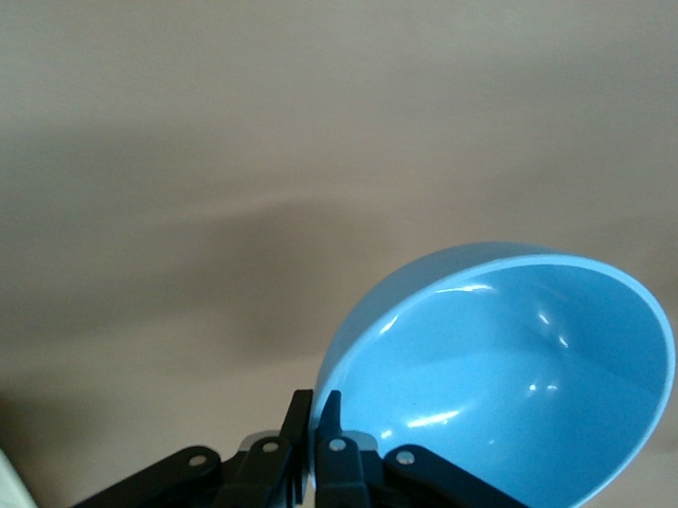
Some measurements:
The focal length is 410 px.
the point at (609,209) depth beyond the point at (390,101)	0.076 metres
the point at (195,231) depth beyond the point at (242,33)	0.044 metres
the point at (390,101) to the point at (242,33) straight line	0.107 metres
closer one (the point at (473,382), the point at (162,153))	the point at (473,382)
